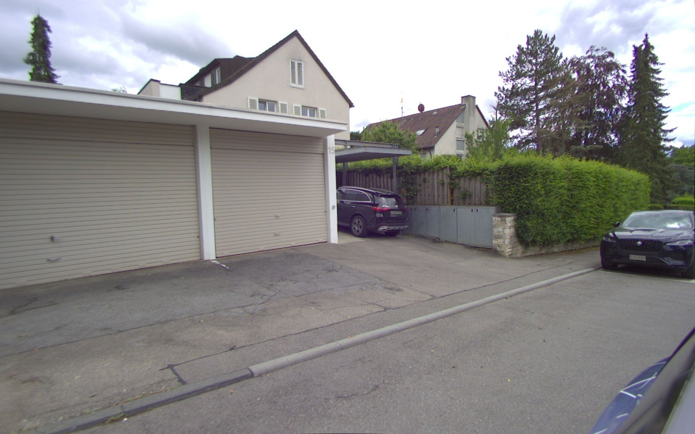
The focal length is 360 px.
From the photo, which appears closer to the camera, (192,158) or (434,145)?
(192,158)

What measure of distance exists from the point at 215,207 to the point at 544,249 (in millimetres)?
10608

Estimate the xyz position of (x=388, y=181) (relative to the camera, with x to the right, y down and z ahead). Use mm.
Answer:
(1867, -1249, 14615)

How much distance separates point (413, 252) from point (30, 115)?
8.96 meters

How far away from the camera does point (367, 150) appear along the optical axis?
12.3 metres

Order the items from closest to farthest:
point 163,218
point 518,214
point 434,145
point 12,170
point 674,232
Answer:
point 12,170 < point 163,218 < point 674,232 < point 518,214 < point 434,145

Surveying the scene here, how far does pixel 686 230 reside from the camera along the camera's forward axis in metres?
8.74

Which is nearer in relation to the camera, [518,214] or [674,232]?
[674,232]

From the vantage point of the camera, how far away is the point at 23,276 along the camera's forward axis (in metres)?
6.45

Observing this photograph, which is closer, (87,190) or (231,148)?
(87,190)

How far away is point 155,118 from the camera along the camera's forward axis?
7.55 m

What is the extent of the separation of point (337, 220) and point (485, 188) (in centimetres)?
521

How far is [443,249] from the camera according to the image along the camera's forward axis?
11193mm

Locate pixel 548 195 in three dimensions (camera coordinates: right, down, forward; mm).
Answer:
(6295, -498, 10999)

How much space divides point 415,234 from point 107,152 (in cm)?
976

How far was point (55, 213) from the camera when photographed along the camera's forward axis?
673 cm

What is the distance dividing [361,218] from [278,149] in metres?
3.83

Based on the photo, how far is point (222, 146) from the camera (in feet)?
28.7

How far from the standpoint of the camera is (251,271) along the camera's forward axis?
7249 millimetres

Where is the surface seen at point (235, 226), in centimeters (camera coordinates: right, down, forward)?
(-269, 33, 899)

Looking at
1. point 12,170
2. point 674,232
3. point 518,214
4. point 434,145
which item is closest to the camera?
point 12,170

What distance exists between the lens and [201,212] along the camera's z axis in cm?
838

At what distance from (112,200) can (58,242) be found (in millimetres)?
1154
